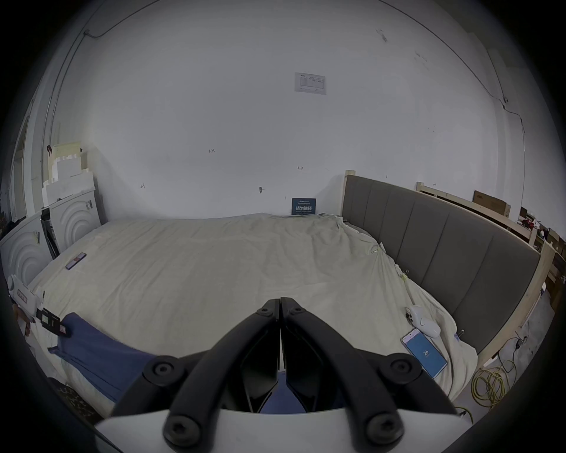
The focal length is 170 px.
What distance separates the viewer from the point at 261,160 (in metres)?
1.071

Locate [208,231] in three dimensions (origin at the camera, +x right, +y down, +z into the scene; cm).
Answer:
(-41.0, 2.6, 86.5)

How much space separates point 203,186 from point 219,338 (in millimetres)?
1032

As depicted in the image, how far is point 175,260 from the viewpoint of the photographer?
1.917ft

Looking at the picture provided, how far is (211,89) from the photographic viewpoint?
827mm

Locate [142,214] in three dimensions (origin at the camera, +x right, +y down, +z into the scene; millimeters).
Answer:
(-1197, -102, 1094)

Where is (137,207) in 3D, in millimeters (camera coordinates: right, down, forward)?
(-1239, -167, 1063)

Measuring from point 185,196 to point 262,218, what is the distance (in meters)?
0.616

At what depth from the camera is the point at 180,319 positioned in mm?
348

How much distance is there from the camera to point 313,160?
1104 millimetres

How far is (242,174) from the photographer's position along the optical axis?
1.091 m

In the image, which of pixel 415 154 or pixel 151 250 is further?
pixel 415 154

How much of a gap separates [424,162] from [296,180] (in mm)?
1291

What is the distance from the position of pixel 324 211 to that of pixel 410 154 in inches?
38.78

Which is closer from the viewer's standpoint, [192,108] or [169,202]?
[192,108]

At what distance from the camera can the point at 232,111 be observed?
36.18 inches

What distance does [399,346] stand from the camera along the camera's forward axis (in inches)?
10.65

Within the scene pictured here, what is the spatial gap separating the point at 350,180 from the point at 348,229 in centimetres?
35.9

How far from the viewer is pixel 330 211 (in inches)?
49.34

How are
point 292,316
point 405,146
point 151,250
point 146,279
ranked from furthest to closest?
point 405,146
point 151,250
point 146,279
point 292,316

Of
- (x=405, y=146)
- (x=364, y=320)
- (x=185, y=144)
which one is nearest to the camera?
(x=364, y=320)

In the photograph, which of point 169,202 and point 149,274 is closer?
point 149,274

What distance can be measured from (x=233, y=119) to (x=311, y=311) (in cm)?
115.9
